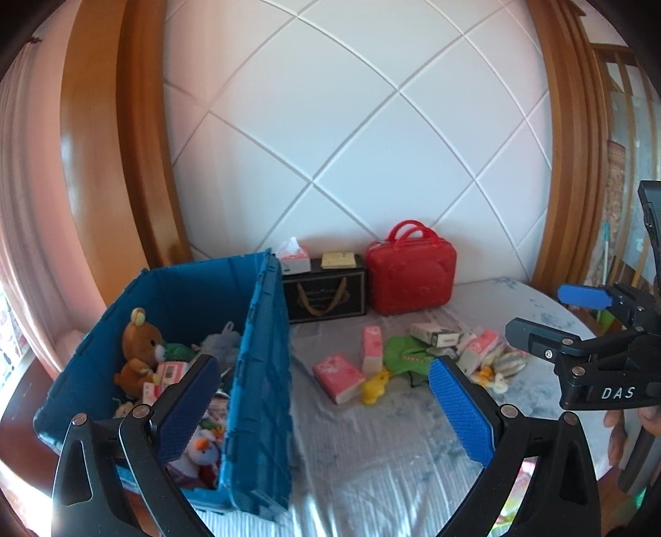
Tell me the distance from the viewpoint to pixel (358, 405). (Unit: centimeters)
54.9 cm
Say the depth of pixel (373, 427). (Unit: centimeters)
49.5 cm
Is pixel (190, 148) less than 40 cm out from the lens? (yes/no)
No
